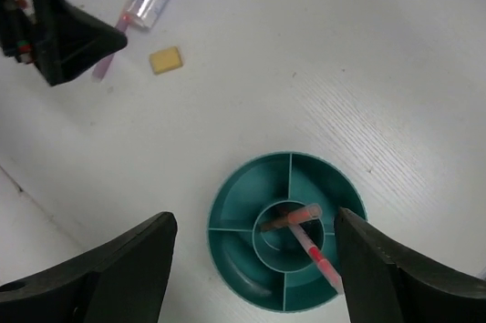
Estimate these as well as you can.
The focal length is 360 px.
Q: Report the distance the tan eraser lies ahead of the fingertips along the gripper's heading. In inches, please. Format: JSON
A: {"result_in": 11.4}
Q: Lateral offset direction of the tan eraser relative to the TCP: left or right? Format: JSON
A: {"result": "left"}
